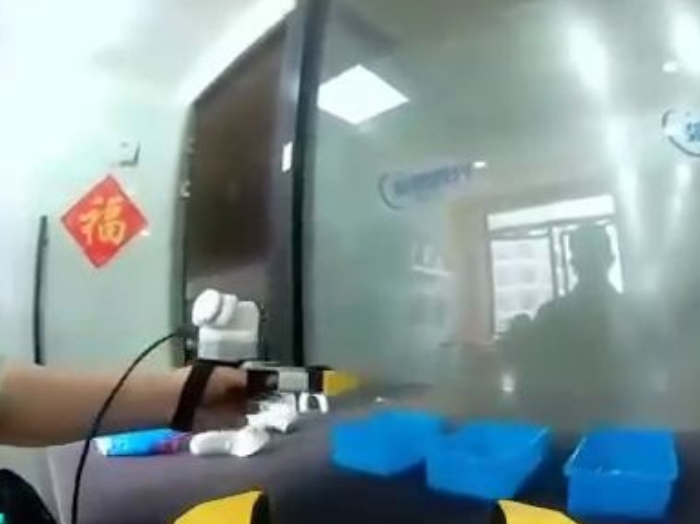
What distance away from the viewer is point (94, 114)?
1.566 metres

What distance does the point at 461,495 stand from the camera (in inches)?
14.57

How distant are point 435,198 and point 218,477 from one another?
68.2 centimetres

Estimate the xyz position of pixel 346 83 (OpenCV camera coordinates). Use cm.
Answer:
(-2.1, -54.1, 107.7)

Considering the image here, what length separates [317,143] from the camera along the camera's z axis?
1.131 metres

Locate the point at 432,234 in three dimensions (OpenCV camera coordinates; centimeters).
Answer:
(17.6, -6.1, 82.3)

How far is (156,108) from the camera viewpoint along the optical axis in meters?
1.798

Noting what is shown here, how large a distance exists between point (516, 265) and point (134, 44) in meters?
2.251

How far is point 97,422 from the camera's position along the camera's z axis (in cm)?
29.2

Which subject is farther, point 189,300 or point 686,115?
point 189,300

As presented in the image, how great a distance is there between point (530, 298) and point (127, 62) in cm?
224.4

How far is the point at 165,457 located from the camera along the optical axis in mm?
519

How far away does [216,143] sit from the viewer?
1.748 metres

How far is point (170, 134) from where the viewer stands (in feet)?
6.042

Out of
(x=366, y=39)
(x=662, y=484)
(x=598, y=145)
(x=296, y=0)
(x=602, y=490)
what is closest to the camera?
(x=662, y=484)

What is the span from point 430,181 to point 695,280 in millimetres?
580

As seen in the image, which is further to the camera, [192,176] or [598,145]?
[192,176]

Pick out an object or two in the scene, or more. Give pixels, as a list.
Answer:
- blue tube (139, 440)
